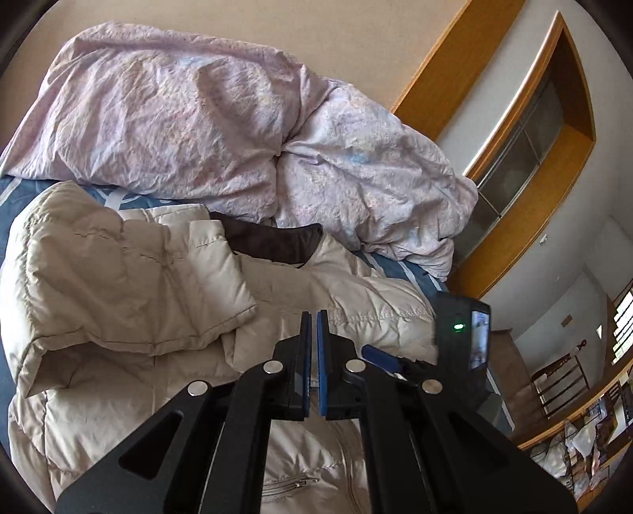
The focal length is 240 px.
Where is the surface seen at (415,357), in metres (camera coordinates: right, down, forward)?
(0.126, 0.128, 0.273)

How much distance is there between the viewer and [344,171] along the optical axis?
45.3cm

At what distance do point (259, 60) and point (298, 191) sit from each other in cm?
25.5

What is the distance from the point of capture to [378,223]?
497 millimetres

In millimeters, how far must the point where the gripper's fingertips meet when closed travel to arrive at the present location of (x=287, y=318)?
114

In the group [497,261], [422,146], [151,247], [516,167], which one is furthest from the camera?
[497,261]

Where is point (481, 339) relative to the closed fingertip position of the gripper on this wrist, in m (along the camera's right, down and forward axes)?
(0.124, 0.027, 0.014)

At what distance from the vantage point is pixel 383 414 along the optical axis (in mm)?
54

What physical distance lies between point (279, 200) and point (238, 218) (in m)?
0.081

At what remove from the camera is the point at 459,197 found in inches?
23.60

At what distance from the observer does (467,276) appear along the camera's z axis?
1486mm

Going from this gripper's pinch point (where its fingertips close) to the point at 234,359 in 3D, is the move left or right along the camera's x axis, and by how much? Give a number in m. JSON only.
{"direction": "left", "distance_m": 0.067}

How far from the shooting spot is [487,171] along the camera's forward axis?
3.405ft

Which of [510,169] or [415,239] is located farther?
[510,169]

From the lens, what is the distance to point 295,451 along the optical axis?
0.488 feet

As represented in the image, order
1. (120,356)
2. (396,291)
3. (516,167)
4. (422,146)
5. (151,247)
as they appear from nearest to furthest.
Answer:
1. (120,356)
2. (151,247)
3. (396,291)
4. (422,146)
5. (516,167)

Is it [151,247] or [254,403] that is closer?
[254,403]

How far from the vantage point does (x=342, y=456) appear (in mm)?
166

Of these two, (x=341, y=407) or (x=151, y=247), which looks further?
(x=151, y=247)

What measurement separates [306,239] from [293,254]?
0.047m

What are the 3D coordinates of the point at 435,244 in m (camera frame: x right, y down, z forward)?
(0.311, -0.031, 0.581)

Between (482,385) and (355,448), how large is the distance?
0.135m

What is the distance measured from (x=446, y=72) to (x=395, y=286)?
0.543 meters

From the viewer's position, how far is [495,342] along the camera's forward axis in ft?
7.898

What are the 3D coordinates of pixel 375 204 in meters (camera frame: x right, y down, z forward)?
(0.119, -0.106, 0.473)

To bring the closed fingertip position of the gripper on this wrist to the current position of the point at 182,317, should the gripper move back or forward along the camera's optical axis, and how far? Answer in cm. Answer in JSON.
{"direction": "forward", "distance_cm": 5.0}

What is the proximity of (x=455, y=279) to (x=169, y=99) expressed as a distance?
185.4cm
